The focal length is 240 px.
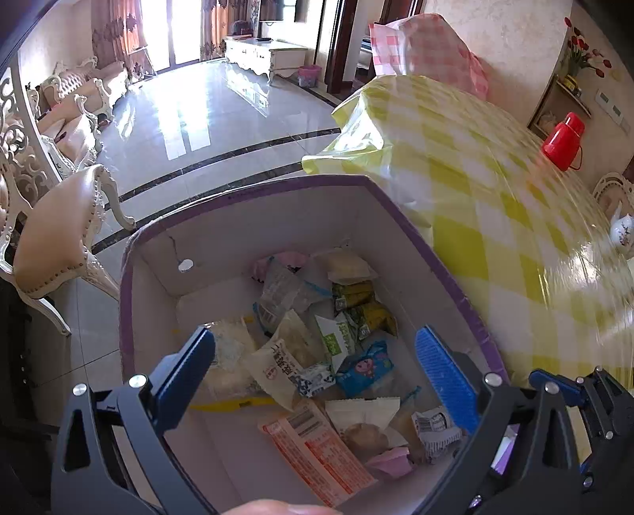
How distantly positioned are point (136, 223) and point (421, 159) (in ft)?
4.62

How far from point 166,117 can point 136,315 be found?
2.55m

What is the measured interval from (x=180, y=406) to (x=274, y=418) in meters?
0.15

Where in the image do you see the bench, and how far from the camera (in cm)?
(495, 206), 23.4 cm

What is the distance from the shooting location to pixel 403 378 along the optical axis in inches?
8.89

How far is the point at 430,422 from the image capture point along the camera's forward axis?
0.18 meters

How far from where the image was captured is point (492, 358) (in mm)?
149

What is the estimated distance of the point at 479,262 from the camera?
0.18m

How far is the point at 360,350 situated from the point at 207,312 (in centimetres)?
17.2

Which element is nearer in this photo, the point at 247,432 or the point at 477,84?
the point at 247,432

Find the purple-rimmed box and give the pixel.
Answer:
(246, 186)

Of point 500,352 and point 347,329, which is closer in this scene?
point 500,352

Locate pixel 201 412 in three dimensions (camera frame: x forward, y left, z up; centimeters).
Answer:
(17.8, 10.7, -14.2)

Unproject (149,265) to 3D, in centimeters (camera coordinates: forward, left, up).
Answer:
(19.8, 16.2, -0.4)

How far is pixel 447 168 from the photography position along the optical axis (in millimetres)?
256

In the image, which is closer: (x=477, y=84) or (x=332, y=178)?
(x=332, y=178)

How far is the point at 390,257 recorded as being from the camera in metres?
0.25

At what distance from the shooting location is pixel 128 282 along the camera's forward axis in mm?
153

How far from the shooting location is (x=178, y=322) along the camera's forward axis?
0.795ft
